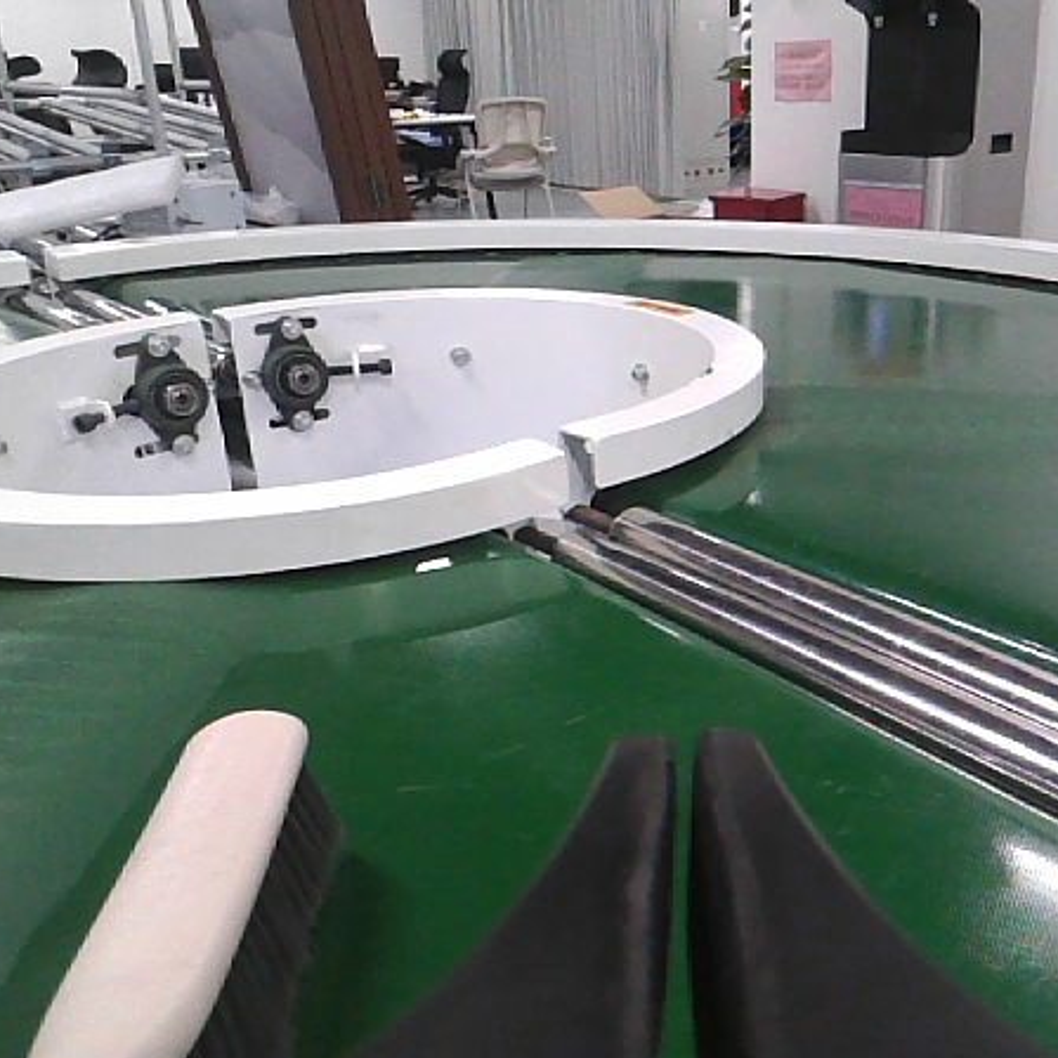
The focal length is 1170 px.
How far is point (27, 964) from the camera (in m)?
0.350
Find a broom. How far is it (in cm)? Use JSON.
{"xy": [164, 924], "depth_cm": 27.8}
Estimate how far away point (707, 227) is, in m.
1.610
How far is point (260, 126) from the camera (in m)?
2.219
